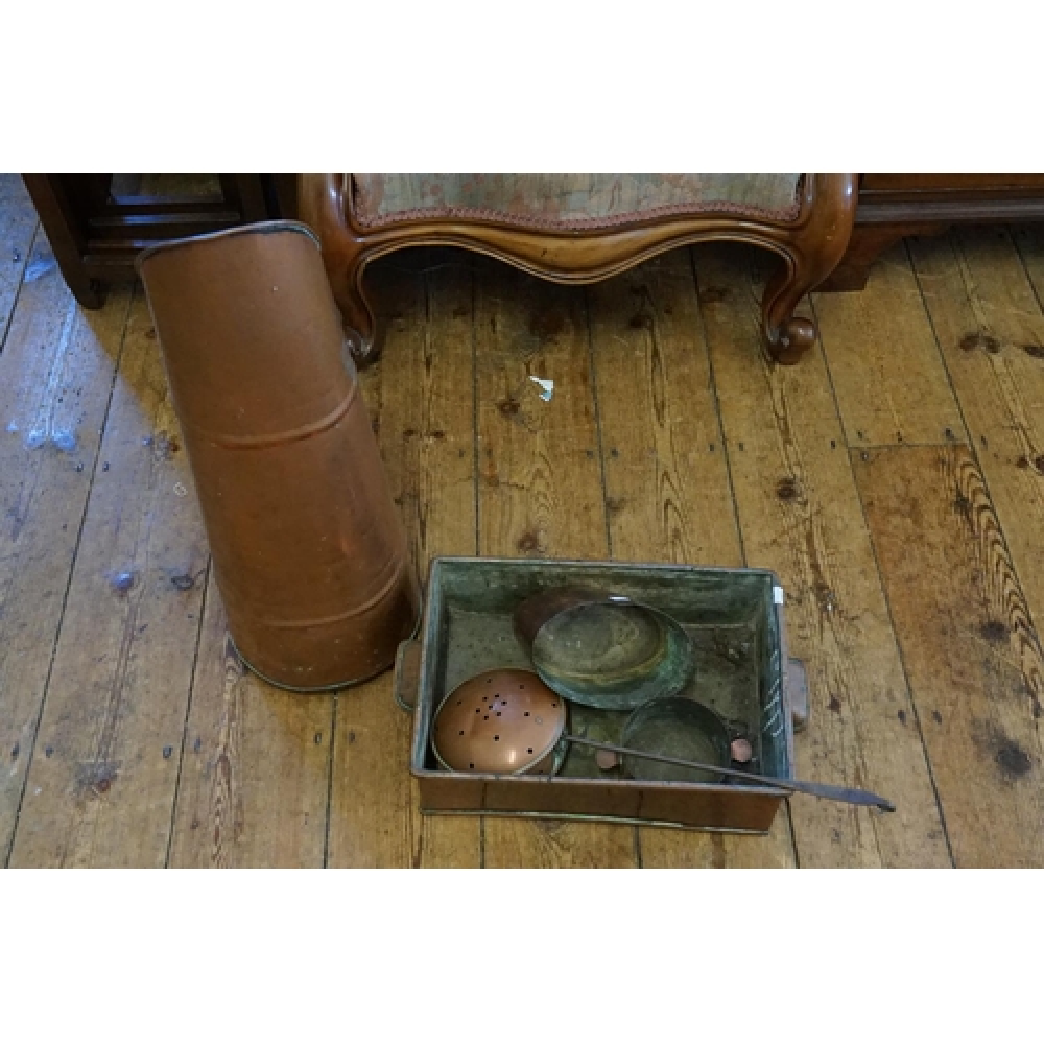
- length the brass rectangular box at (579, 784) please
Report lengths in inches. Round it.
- approx. 20 inches
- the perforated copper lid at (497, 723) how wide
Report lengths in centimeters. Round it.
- approx. 17 centimeters
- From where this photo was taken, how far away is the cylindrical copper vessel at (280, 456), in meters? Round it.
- approx. 1.91 meters
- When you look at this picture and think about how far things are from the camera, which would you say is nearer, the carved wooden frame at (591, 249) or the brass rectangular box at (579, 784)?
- the brass rectangular box
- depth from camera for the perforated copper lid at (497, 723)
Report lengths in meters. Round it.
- approx. 2.02 meters
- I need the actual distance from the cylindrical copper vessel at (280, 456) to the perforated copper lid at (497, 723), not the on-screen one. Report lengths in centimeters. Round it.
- approx. 42 centimeters
